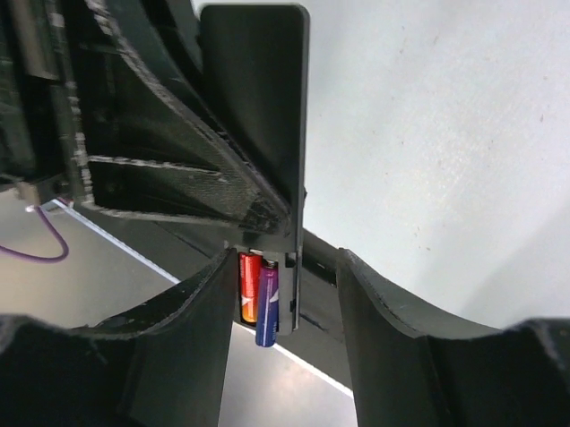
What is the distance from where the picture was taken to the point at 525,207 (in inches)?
12.67

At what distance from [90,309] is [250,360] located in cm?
26.8

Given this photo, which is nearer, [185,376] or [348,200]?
[185,376]

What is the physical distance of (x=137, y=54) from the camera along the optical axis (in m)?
0.12

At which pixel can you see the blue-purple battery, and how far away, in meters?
[268,303], 0.168 meters

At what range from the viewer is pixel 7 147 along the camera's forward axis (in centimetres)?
12.7

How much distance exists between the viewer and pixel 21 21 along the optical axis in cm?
10.9

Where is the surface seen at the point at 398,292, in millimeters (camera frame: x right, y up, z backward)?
(31, -21, -95)

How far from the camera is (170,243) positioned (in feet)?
1.48

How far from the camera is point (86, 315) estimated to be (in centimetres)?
55.4

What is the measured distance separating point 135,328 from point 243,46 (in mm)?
97

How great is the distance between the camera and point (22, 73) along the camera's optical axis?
116 millimetres

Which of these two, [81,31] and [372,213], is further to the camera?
[372,213]

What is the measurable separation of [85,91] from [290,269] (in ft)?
0.35

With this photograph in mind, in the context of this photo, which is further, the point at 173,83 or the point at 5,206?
the point at 5,206

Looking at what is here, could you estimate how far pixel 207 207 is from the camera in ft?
0.47

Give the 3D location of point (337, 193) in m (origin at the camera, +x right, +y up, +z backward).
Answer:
(0.055, 0.021, -0.371)

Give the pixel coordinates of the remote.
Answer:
(259, 106)

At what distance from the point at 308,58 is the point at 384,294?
0.267ft

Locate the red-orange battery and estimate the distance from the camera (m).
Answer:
[248,286], 0.170 m
